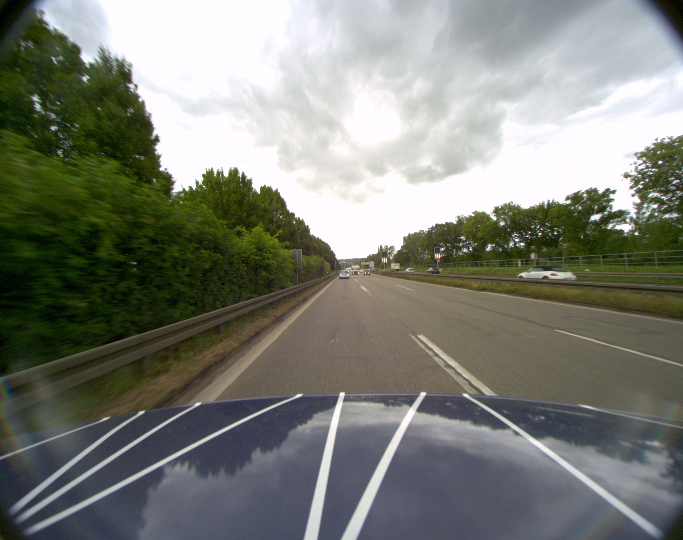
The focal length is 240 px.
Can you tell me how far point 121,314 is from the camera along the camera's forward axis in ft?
12.0

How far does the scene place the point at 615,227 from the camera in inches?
1074

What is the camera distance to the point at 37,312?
267cm

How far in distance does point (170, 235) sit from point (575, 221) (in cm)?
4140

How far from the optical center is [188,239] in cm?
458

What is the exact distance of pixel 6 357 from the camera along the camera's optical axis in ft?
7.53

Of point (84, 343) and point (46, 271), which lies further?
point (84, 343)

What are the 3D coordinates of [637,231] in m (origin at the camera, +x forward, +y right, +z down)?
(28.53, 35.02, -4.83)

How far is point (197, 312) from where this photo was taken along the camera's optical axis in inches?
219

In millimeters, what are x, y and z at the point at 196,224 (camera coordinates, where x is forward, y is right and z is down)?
(5571, -3386, -1121)

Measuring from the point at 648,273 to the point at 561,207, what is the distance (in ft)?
50.7

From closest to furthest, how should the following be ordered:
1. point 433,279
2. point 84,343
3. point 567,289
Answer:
point 84,343, point 567,289, point 433,279

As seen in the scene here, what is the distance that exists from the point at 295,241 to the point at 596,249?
3665cm

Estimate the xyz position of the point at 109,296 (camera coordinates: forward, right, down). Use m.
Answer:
(3.58, -3.49, 0.36)

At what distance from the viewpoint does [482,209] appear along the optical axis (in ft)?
169

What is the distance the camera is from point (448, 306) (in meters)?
9.96

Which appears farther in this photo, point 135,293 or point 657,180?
point 657,180

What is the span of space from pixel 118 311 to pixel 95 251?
3.39ft

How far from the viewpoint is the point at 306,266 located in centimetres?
2014

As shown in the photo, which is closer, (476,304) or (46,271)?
(46,271)

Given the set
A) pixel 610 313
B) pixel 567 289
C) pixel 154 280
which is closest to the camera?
pixel 154 280

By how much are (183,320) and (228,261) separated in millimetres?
2650

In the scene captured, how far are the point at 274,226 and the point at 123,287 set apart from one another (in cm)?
2772
